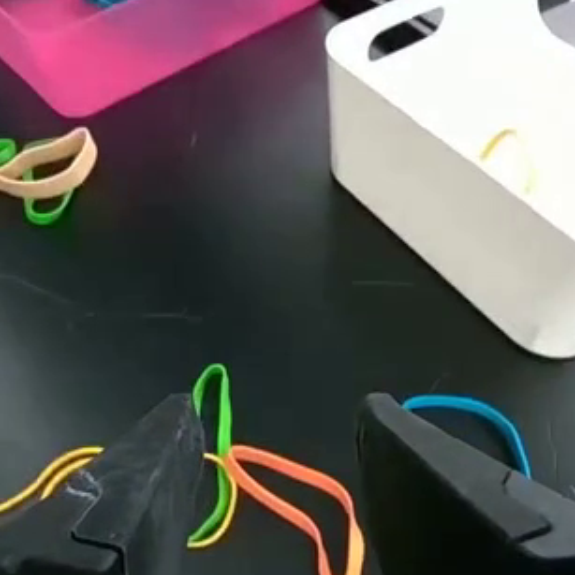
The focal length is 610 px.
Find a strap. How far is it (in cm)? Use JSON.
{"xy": [242, 456], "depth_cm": 26.6}
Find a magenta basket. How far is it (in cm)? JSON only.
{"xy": [88, 51], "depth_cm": 37.2}
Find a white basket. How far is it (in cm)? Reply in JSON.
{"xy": [517, 231], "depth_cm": 24.9}
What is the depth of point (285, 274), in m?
0.325
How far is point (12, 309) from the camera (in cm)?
32.2
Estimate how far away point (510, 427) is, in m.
0.263
